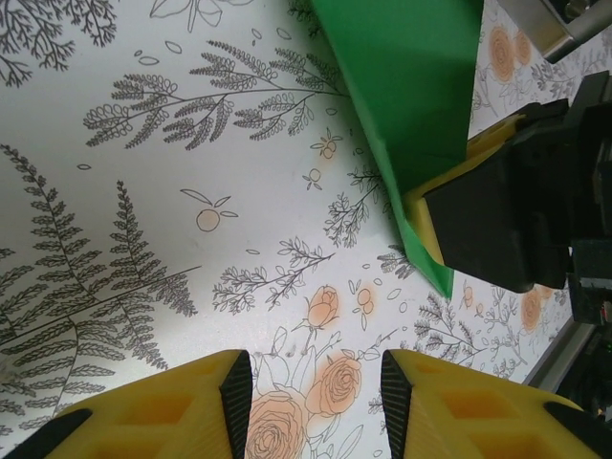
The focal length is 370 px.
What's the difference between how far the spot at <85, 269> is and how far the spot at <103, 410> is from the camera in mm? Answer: Depth-wise, the spot at <85, 269> exceeds the spot at <103, 410> by 44 millimeters.
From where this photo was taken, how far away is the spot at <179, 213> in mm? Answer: The camera depth at the spot at <179, 213> is 124 millimeters.
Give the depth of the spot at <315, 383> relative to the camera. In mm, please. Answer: The distance between the lens and the spot at <315, 383> is 163 millimeters.
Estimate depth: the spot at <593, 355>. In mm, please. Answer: From the viewpoint of this photo, the spot at <593, 355> is 395 millimeters away.
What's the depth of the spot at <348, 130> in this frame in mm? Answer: Along the camera's viewing axis, the spot at <348, 130> is 174 millimeters out.
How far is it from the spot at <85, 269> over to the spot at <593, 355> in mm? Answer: The spot at <85, 269> and the spot at <593, 355> sit about 484 millimeters from each other.
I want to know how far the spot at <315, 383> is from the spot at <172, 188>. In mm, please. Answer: Measured in 3D, the distance from the spot at <315, 383> to the spot at <172, 188> is 102 millimeters.
